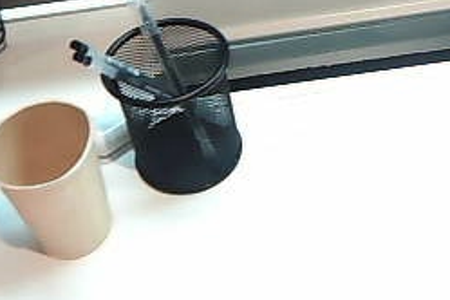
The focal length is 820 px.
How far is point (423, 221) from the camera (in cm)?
56.3
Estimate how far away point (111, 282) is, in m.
0.555
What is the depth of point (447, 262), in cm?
53.6
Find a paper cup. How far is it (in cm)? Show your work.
Pixel: (38, 154)
Edge pixels: (29, 107), (63, 257)
Apparent size = √((63 − 29)² + (257 − 107)²) = 154 px
Physical size ≈ 10.6 cm
Distance from the camera = focal length × physical size ÷ apparent size = 820 × 10.6 ÷ 154 = 56.4 cm
